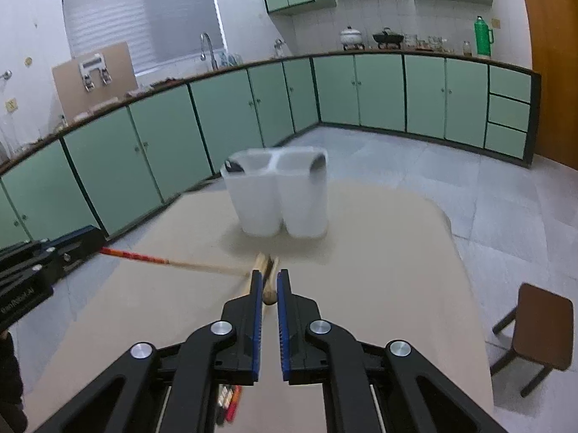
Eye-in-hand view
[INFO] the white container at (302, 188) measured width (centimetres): 6.5
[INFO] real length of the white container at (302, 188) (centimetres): 13.6
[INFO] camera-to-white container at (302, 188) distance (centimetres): 33.3
